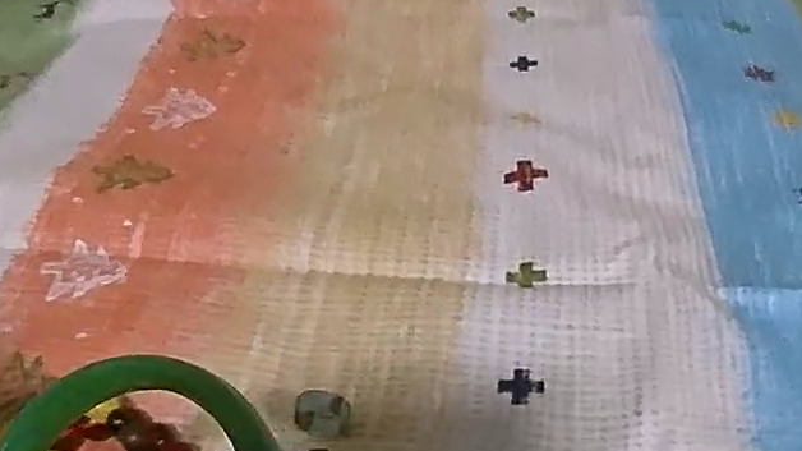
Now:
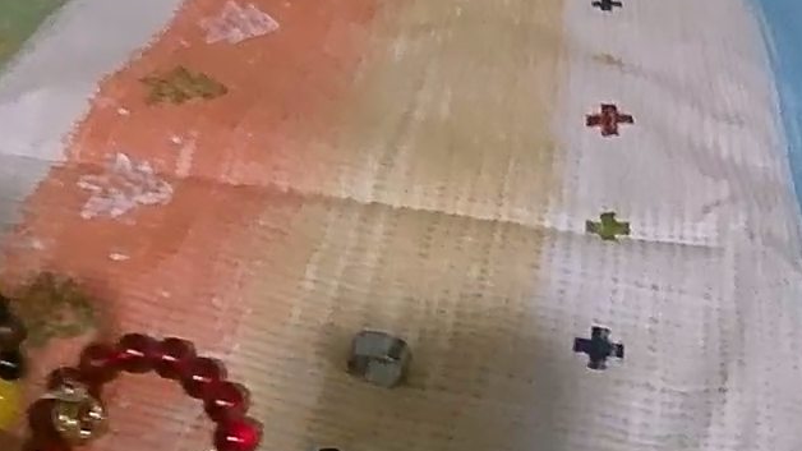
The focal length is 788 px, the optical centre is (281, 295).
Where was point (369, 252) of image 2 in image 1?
[308, 319]
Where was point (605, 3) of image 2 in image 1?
[522, 63]
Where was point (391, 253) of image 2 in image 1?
[327, 318]
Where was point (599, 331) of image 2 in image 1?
[521, 372]
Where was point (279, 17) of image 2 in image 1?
[216, 101]
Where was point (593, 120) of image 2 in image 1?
[510, 177]
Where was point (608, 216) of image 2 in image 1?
[526, 266]
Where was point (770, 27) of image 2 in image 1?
[680, 70]
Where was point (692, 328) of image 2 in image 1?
[608, 361]
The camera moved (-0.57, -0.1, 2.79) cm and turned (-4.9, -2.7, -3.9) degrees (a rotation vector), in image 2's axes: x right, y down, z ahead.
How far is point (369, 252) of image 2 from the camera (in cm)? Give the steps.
Match in image 1: (308, 319)
Lens distortion: small
Corrected for the turn = (308, 319) rotated by (4.9, 2.7, 3.9) degrees = (346, 255)
Shift in x = 346 - 369 = -23 px
Pixels from centre = 346 - 281 = 65 px
Depth = (focal length * move right - pixels from centre * move ahead) / shift = (788 * (-0.57) - 65 * 2.79) / (-23) = (-449.16 - 181.35) / (-23) = -630.51 / (-23) = 27.4 cm
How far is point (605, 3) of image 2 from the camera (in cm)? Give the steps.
Match in image 1: (522, 63)
Lens distortion: too large to triangulate
Estimated depth ≈ 36.4 cm
